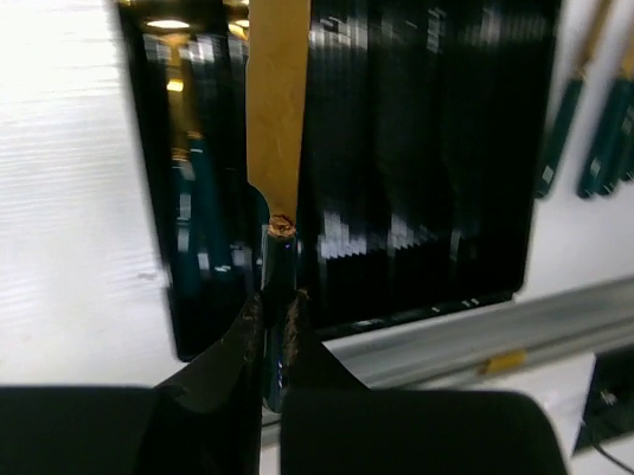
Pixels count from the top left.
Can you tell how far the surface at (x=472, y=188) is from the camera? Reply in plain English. It's about 31.1 centimetres away.
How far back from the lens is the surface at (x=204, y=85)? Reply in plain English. The surface at (x=204, y=85) sits about 23.8 centimetres away.
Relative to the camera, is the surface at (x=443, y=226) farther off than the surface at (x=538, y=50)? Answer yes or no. Yes.
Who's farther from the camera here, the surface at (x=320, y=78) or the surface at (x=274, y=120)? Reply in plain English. It's the surface at (x=320, y=78).
